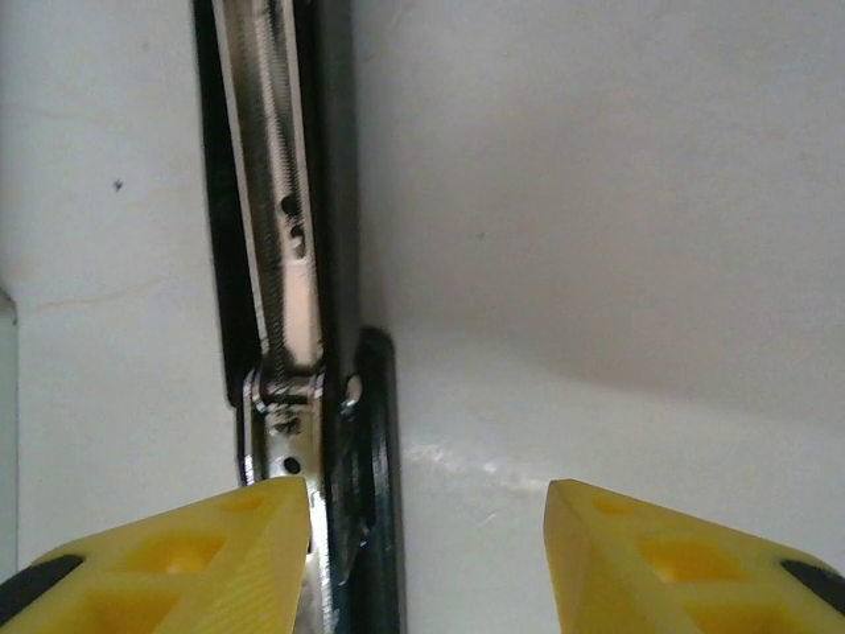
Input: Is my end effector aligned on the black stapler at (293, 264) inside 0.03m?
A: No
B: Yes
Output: A
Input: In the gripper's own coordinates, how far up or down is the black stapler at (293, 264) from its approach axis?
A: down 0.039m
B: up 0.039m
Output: B
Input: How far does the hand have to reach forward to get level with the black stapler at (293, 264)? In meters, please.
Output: 0.019m
